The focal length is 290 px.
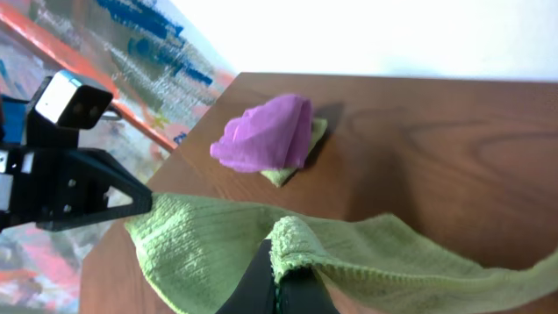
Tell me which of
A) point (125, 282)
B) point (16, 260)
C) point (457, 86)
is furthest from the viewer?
point (16, 260)

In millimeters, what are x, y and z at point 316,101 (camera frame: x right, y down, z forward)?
(78, -117, 596)

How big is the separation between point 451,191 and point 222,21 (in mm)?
849

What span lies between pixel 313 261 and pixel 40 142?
10.38 inches

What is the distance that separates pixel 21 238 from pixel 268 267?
1.37 metres

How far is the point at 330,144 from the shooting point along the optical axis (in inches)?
19.28

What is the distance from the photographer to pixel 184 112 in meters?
1.21

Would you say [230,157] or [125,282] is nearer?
[230,157]

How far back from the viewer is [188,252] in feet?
0.68

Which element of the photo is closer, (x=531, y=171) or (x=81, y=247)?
(x=531, y=171)

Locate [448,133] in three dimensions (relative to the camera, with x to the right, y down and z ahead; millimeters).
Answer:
(216, -30, 361)

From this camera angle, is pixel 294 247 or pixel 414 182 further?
pixel 414 182

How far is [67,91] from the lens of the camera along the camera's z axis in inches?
8.79

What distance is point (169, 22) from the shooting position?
1.10 m

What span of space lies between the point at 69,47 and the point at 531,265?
127.9 centimetres

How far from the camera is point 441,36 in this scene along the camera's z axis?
1.306 ft

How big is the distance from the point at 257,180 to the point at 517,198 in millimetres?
392

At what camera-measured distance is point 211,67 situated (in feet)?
3.98

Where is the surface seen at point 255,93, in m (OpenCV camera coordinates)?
(-0.067, -0.184, 0.822)

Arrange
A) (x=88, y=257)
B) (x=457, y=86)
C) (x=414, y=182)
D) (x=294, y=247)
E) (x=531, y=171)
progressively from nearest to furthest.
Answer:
(x=294, y=247), (x=531, y=171), (x=414, y=182), (x=457, y=86), (x=88, y=257)

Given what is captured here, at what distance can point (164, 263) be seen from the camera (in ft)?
0.67

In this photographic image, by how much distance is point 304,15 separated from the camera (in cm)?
58.1

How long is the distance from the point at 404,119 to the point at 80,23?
110.8cm
